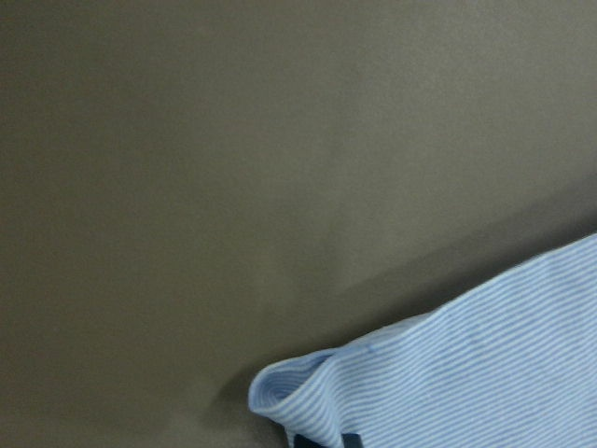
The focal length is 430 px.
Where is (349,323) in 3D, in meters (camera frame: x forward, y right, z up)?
(0.159, 0.018, -0.035)

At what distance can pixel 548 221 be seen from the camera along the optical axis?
0.185 metres

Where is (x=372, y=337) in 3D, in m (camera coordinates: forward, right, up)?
(0.149, 0.025, -0.038)

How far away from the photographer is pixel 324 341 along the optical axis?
6.15 inches

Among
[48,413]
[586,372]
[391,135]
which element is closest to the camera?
[48,413]

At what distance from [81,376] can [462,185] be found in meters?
0.147

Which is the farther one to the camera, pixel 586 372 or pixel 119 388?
pixel 586 372

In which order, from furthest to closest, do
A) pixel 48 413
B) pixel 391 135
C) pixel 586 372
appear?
pixel 586 372 → pixel 391 135 → pixel 48 413

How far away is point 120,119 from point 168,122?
0.044ft

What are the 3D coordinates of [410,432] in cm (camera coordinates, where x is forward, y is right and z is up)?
(16.0, 4.1, -7.6)

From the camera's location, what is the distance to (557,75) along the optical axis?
0.177 meters

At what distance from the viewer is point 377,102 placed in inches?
5.98

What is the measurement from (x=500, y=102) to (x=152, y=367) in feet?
0.521

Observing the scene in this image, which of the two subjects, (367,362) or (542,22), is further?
(542,22)

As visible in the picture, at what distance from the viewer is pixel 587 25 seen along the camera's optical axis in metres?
0.178

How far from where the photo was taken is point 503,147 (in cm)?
17.2

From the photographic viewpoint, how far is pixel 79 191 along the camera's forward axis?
125mm

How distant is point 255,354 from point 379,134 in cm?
8.8

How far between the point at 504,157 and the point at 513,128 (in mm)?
12

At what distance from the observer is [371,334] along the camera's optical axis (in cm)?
15.1

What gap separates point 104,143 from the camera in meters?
0.126

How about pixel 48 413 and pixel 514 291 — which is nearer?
pixel 48 413

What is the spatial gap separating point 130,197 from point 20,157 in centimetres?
3.0
